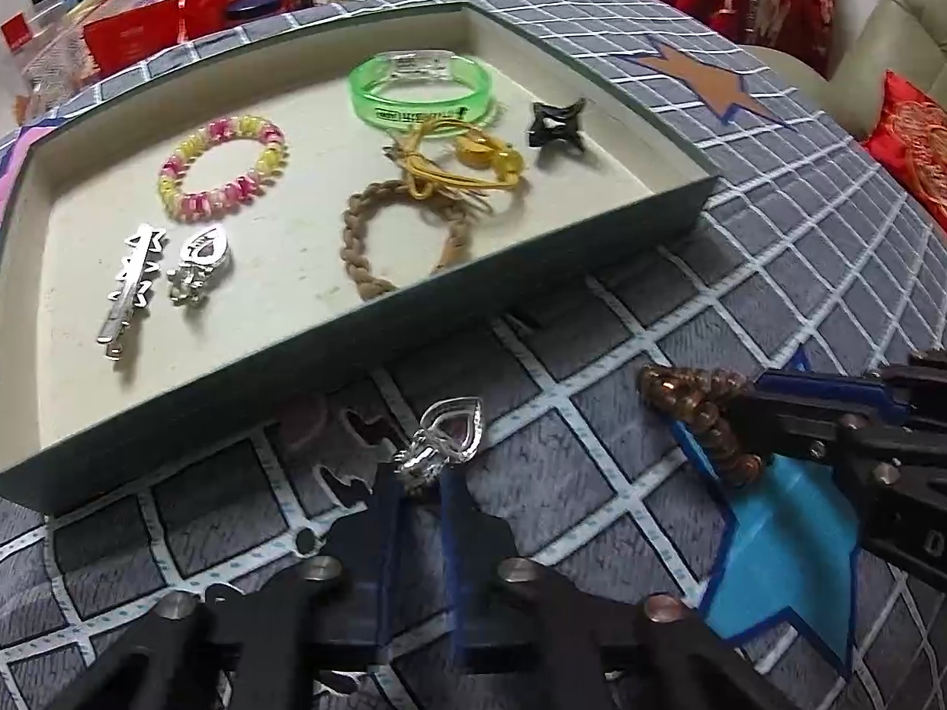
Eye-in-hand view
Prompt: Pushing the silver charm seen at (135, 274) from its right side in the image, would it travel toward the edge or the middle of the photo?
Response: the edge

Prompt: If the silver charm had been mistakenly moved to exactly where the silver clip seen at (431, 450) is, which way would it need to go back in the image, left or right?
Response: left

